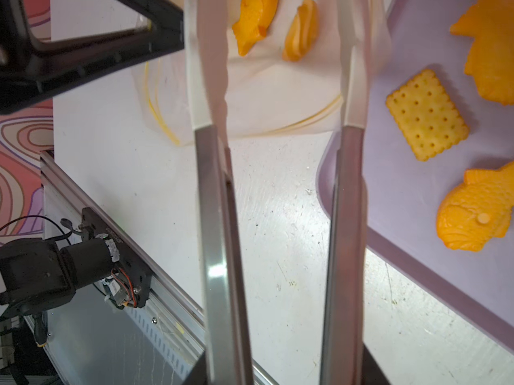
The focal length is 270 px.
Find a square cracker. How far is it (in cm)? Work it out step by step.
Position in the image: (427, 114)
Endpoints: (406, 82), (446, 149)
Apparent size = √((446 - 406)² + (149 - 82)²) = 78 px
Actual size ≈ 4.9 cm
Distance = focal length · actual size / apparent size = 270 · 4.9 / 78 = 17.0 cm
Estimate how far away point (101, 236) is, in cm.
43.7
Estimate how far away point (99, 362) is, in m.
0.565
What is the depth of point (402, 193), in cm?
20.1
